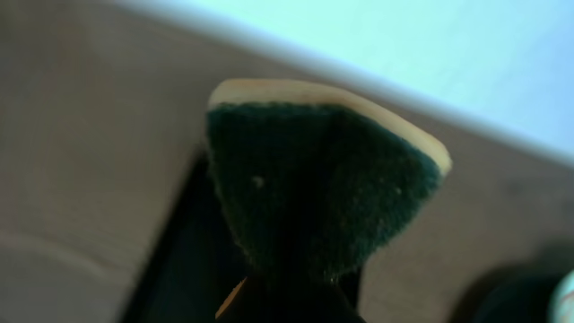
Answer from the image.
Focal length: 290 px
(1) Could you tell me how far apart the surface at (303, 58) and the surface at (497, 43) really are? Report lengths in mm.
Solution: 237
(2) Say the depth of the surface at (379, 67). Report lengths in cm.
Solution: 39.9
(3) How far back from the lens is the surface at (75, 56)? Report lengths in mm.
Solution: 381
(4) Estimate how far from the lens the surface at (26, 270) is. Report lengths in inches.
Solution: 10.1
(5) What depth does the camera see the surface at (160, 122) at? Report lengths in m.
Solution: 0.361
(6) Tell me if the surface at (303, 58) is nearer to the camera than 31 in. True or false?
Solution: True
